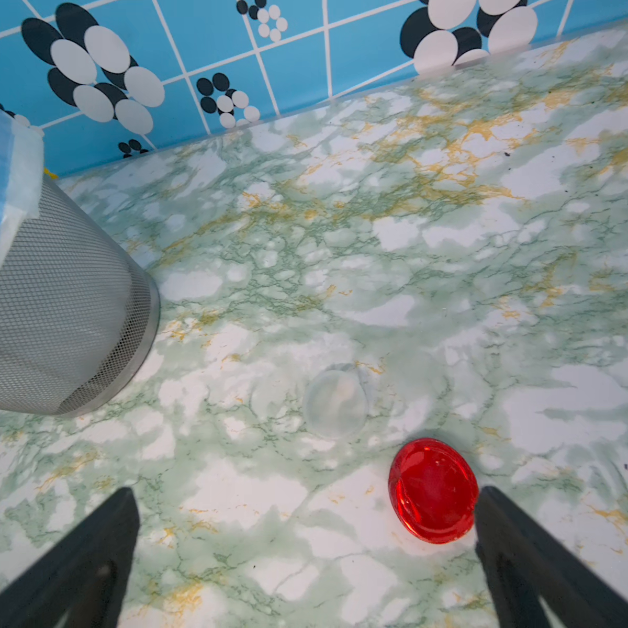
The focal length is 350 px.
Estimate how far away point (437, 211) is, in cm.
37.0
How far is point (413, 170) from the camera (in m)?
0.40
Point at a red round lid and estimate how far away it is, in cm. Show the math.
Location: (432, 480)
Edge pixels: (394, 509), (471, 471)
Apparent span = √((471 - 394)² + (509 - 471)²) = 86 px
Physical span ≈ 6.1 cm
Depth = focal length · physical span / apparent span = 350 · 6.1 / 86 = 24.8 cm
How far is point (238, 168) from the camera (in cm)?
48.4
